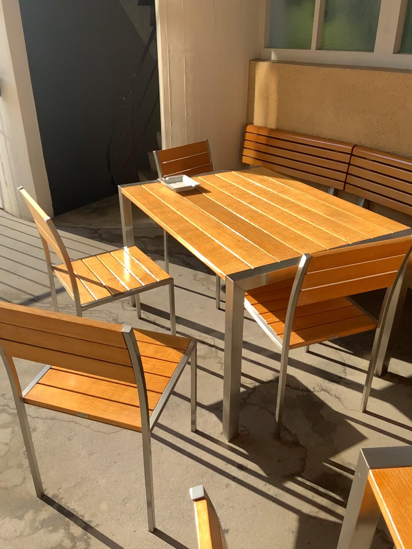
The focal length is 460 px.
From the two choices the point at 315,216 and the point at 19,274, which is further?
the point at 19,274

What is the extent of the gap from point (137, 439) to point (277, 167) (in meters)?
2.44

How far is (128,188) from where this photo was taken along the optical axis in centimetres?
239

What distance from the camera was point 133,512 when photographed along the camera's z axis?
5.15ft

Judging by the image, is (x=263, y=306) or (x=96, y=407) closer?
(x=96, y=407)

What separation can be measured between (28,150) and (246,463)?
303cm

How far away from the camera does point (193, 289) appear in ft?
9.77

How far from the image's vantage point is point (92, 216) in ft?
13.7

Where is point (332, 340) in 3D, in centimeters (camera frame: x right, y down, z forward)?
(68, 37, 249)

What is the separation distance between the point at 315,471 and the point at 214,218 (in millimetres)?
1092

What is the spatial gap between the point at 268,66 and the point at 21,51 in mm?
1849

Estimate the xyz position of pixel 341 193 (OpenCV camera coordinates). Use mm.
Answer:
(922, -548, 3148)

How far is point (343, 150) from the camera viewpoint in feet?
10.1

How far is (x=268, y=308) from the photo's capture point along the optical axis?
1947 mm

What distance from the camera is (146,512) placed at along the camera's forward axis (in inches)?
61.9

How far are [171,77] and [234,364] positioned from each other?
2.26 m

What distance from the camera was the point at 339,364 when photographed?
2.30m

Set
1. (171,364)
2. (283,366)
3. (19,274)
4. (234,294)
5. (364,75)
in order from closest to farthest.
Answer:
(171,364) → (283,366) → (234,294) → (364,75) → (19,274)

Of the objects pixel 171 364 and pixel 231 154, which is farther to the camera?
pixel 231 154

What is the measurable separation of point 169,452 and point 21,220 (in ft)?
9.29

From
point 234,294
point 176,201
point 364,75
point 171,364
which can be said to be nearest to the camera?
point 171,364

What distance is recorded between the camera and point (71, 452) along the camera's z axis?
5.89ft

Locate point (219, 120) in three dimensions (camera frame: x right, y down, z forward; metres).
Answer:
(0.10, -1.22, 3.65)
